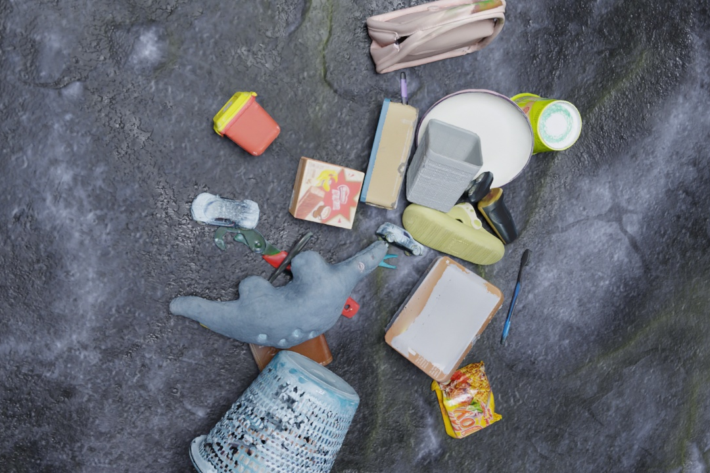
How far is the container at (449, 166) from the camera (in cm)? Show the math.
Opposite edges: (461, 128), (428, 207)
Real size parallel to the image plane ~ 13.8 cm
Apparent size = sqrt((461 - 428)**2 + (207 - 128)**2) = 86 px
Focal length ~ 600 px
Distance from the camera = focal length * real size / apparent size = 600 * 13.8 / 86 = 96.3 cm
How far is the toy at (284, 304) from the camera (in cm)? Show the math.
Opposite edges: (179, 315), (384, 241)
Real size parallel to the image plane ~ 34.6 cm
Apparent size = sqrt((384 - 179)**2 + (315 - 241)**2) = 218 px
Distance from the camera = focal length * real size / apparent size = 600 * 34.6 / 218 = 95.2 cm
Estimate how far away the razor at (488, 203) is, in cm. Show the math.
Opposite edges: (475, 178), (514, 240)
Real size parallel to the image plane ~ 12.7 cm
Apparent size = sqrt((514 - 475)**2 + (240 - 178)**2) = 73 px
Distance from the camera = focal length * real size / apparent size = 600 * 12.7 / 73 = 104.4 cm
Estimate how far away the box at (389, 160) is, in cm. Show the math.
Opposite edges: (402, 104), (377, 206)
Real size parallel to the image plane ~ 17.1 cm
Apparent size = sqrt((402 - 377)**2 + (206 - 104)**2) = 105 px
Distance from the camera = focal length * real size / apparent size = 600 * 17.1 / 105 = 97.7 cm
